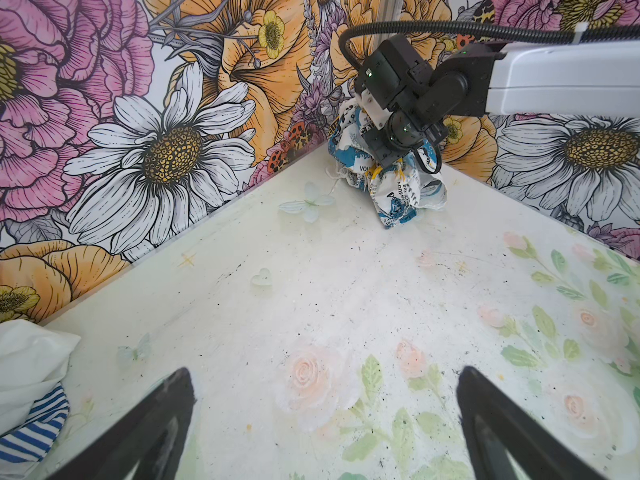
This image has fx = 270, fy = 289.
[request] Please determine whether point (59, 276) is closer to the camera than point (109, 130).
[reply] no
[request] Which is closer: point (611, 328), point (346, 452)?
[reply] point (346, 452)
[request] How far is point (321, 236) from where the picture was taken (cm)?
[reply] about 52.0 centimetres
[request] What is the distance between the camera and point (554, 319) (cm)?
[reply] about 43.6 centimetres
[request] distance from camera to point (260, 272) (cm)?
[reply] about 46.7 centimetres
